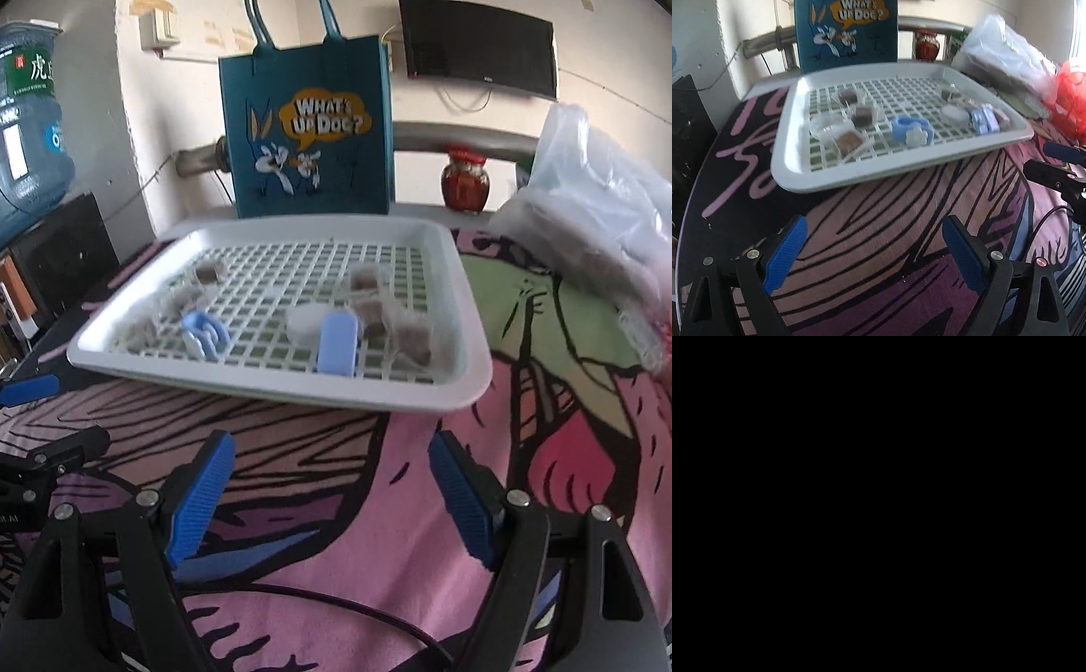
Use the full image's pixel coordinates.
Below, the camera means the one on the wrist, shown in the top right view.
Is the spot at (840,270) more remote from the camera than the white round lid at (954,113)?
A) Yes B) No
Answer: B
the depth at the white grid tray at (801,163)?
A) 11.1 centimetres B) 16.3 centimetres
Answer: B
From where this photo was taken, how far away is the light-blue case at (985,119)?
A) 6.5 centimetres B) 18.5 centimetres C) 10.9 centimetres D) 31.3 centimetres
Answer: B
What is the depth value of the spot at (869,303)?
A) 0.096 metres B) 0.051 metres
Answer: A
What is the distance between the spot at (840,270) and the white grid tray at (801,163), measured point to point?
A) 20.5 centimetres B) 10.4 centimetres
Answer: B
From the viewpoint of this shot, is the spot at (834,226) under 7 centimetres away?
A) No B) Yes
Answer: A
